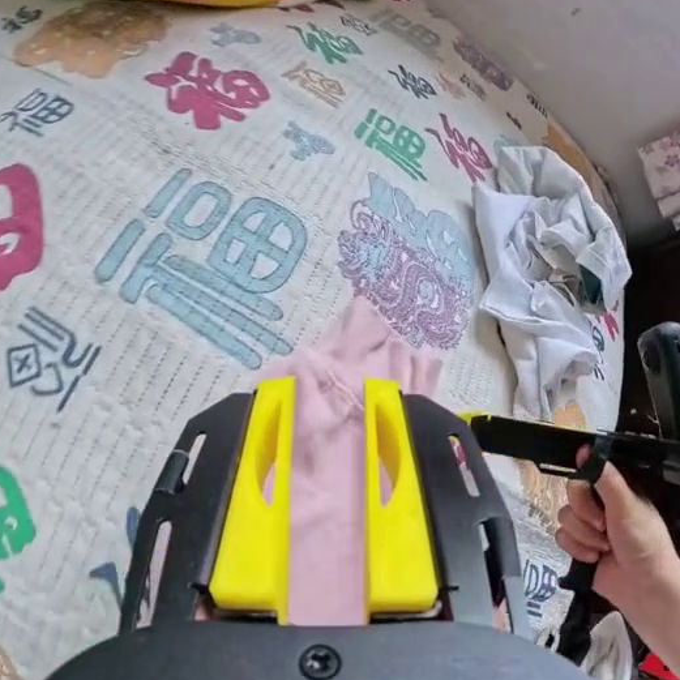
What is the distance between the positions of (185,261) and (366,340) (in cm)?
18.2

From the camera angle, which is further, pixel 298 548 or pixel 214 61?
pixel 214 61

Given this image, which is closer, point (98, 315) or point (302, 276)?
point (98, 315)

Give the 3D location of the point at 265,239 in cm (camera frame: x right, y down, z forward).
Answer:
(-7.0, -9.6, 33.8)

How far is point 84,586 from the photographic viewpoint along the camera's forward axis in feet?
0.63

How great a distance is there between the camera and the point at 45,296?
0.780ft

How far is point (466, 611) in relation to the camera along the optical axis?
0.05 m

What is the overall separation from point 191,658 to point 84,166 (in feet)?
1.28

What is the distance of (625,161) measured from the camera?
2.683 feet

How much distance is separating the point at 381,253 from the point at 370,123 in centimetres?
21.9

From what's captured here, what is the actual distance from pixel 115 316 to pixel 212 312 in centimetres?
8.0

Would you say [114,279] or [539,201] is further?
[539,201]

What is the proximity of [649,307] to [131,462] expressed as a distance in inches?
48.76

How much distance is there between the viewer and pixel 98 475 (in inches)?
8.78

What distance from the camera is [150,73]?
0.34 meters

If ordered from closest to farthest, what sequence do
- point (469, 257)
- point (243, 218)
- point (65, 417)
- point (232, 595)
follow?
1. point (232, 595)
2. point (65, 417)
3. point (243, 218)
4. point (469, 257)

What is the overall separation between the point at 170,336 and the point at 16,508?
0.18 metres

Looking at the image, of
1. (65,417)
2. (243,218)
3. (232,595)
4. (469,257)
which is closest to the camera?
(232,595)

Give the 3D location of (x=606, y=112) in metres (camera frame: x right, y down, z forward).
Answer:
(0.734, -0.646, 0.755)

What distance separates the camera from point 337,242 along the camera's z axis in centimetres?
37.5

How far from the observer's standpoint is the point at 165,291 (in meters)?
0.28

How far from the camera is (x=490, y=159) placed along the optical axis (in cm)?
58.2

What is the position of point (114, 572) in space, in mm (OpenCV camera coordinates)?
(-168, 169, 205)
